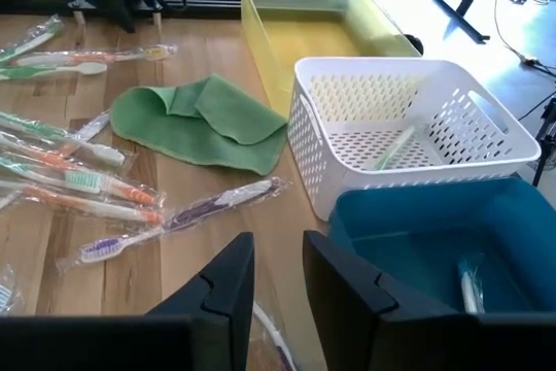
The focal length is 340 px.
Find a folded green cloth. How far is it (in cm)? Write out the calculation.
Location: (204, 122)
Edges: (123, 92), (284, 146)
Span in pixels = sqrt((284 - 123)**2 + (146 - 92)**2) = 170 px
True span ~ 17.5 cm
Depth = focal length * true span / span in pixels = 340 * 17.5 / 170 = 35.0 cm
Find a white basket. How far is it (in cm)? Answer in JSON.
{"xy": [400, 144], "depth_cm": 36.7}
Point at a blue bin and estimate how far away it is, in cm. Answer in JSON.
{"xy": [430, 257], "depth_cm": 29.8}
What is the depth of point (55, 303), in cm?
23.6
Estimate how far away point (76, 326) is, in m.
0.035
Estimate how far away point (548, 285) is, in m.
0.271
